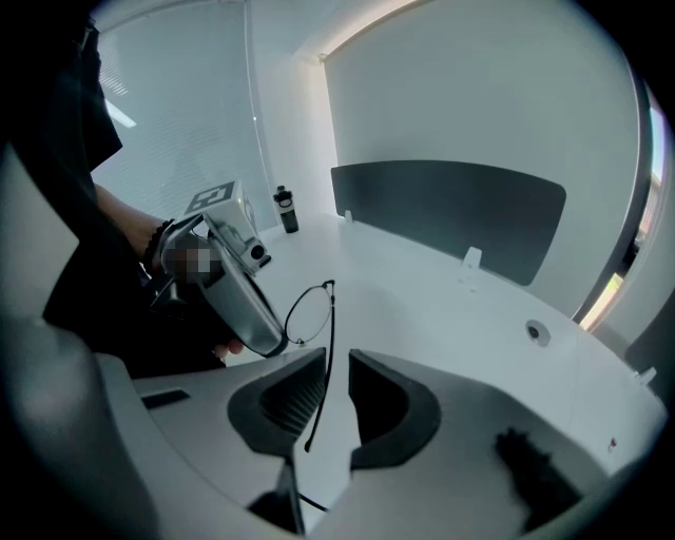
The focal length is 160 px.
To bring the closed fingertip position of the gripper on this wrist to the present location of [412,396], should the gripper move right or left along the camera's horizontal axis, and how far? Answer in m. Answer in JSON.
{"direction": "right", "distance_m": 0.035}

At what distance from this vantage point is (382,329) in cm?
26.1

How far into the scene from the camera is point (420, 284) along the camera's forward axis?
1.085 feet

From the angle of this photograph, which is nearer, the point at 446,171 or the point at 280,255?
the point at 446,171

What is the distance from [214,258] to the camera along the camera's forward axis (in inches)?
4.10

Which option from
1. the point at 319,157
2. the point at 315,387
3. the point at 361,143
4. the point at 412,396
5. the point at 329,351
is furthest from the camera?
the point at 319,157

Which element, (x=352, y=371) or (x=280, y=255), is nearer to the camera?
(x=352, y=371)

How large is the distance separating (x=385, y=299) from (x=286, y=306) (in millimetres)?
213

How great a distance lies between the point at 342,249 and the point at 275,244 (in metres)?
0.293

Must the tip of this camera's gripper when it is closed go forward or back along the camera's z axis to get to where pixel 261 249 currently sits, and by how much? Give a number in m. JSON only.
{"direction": "forward", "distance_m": 0.072}

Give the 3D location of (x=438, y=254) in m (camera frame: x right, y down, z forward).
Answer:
(0.281, -0.040, 0.407)

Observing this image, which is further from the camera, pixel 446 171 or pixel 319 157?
pixel 319 157

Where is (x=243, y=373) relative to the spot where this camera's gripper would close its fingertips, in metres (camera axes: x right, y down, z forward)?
(-0.039, -0.002, -0.045)

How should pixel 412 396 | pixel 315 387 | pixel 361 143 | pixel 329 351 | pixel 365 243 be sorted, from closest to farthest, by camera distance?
pixel 412 396 → pixel 315 387 → pixel 329 351 → pixel 365 243 → pixel 361 143

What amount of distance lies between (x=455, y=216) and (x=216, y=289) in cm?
46.9

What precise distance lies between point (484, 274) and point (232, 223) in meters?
0.503

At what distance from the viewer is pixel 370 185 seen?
0.521 meters

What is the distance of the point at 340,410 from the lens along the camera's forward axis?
0.167 metres

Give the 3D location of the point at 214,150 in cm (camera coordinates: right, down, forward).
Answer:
(-57.5, -55.0, 52.2)

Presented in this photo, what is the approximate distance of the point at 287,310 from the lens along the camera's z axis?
1.066 feet

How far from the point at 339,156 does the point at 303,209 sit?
344 millimetres

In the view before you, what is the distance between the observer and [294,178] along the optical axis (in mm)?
742

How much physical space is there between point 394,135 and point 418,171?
0.244 meters

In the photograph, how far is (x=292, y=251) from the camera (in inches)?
21.27

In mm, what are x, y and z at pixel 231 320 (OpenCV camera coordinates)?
(-76, 36, 97)

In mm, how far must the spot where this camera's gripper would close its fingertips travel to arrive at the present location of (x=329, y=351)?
157

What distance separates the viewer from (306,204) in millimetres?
827
